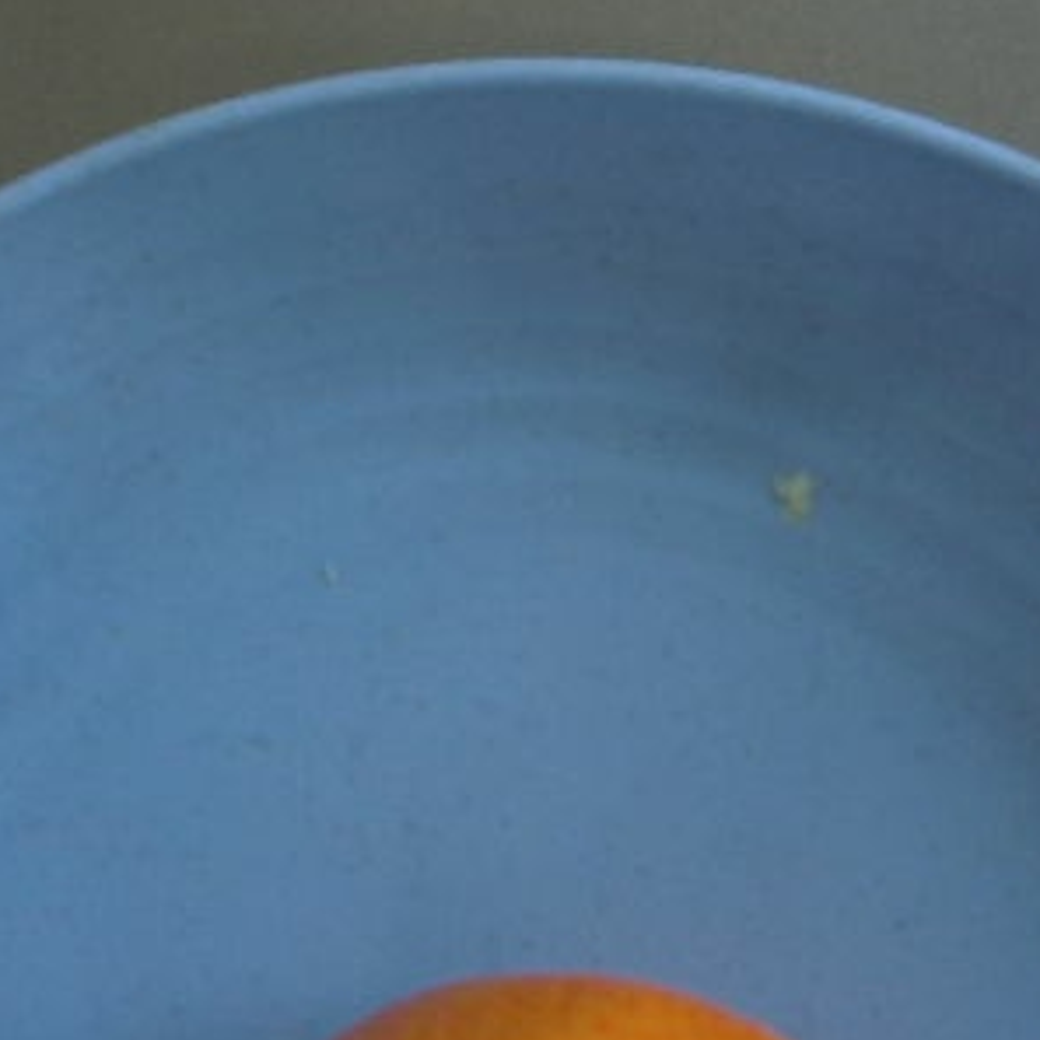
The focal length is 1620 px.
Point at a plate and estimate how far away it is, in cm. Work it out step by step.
Location: (397, 530)
Edges: (420, 71), (420, 985)
Apparent size = 985 - 71 = 914 px
Physical size: about 9.4 cm
Distance from the camera = focal length * physical size / apparent size = 1620 * 9.4 / 914 = 16.7 cm
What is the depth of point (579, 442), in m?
0.175
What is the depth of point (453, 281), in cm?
17.0
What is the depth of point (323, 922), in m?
0.170
